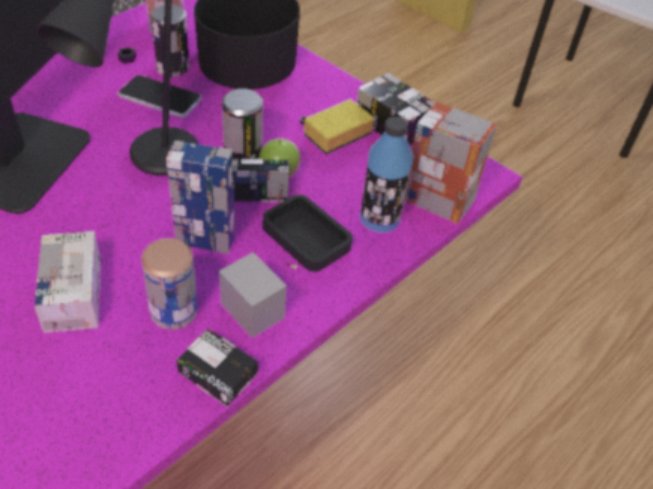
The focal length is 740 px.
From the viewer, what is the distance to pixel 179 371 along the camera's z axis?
37.70 inches

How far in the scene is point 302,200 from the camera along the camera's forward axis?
1.169 metres

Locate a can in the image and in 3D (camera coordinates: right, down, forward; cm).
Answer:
[242,123], at (-13.3, -19.1, 115.8)

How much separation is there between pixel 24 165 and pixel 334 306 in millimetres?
573

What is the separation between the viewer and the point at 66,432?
0.893 m

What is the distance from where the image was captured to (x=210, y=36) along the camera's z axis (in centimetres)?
131.7

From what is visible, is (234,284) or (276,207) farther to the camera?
(276,207)

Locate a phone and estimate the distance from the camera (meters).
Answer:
(150, 95), 1.343 meters

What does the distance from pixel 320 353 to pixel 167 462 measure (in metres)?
0.975

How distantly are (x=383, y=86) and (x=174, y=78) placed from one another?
0.402 meters

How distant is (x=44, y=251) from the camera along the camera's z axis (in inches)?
39.50

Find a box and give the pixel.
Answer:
(448, 161)

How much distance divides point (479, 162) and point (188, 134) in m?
0.490

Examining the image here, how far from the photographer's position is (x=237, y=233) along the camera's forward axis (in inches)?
44.76

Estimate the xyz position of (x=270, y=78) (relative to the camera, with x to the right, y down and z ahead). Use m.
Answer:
(-0.105, -0.312, 1.383)

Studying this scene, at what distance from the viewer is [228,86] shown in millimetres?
1382

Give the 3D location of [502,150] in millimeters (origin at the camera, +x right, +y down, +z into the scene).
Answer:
(557, -301, 2428)

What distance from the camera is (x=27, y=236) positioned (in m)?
1.101
